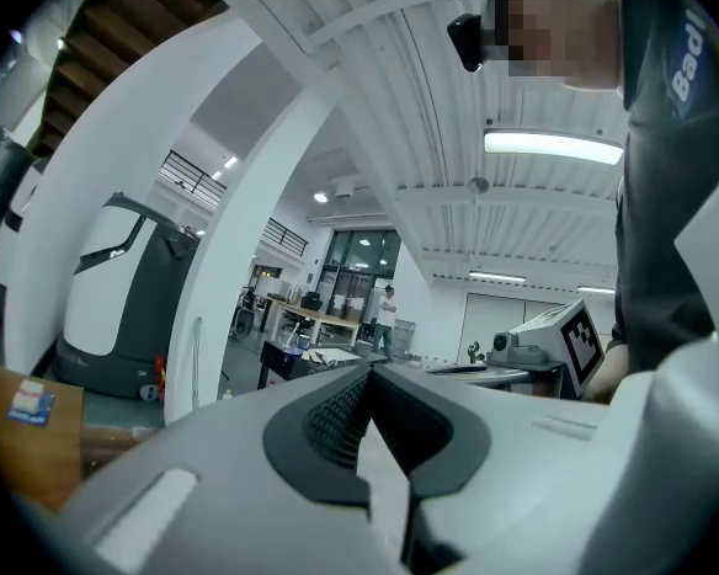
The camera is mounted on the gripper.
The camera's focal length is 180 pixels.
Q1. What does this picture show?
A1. A wide-angle view from a gripper's camera shows a large white indoor workspace with tables, a big grey and white machine on the left, a person close by on the right and another person in the background.

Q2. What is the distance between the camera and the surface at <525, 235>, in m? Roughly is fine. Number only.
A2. 2.2

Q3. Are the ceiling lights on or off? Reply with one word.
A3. On

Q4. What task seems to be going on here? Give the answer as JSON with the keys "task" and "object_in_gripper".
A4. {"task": "unclear; a person stands beside the gripper in a workspace", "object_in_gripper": null}

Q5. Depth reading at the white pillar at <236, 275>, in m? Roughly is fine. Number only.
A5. 0.7

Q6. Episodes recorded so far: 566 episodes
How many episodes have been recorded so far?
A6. 566 episodes

